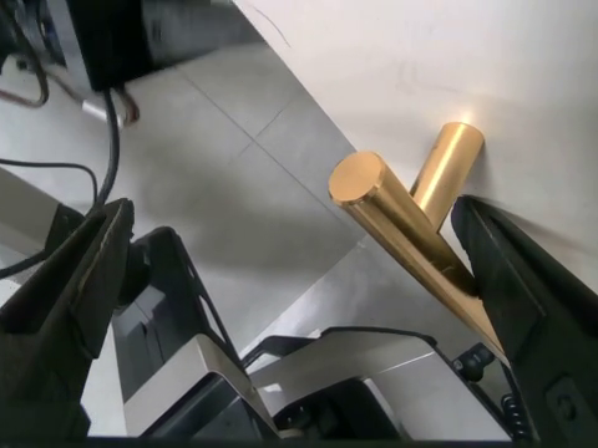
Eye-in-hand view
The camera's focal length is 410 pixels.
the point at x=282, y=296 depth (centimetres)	90.6
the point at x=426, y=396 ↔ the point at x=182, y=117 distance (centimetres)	53.9
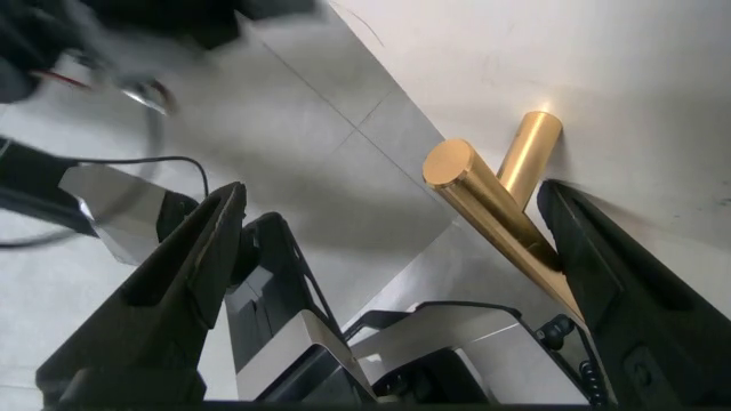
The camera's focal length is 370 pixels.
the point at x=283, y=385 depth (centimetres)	41.9
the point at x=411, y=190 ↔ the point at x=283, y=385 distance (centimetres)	45.8
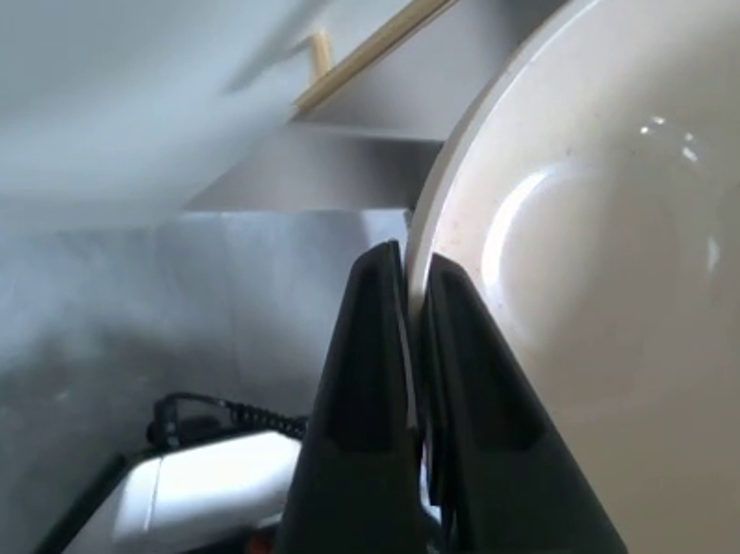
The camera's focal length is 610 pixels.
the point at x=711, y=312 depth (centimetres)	18.5
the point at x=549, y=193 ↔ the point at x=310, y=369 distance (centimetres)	77.2
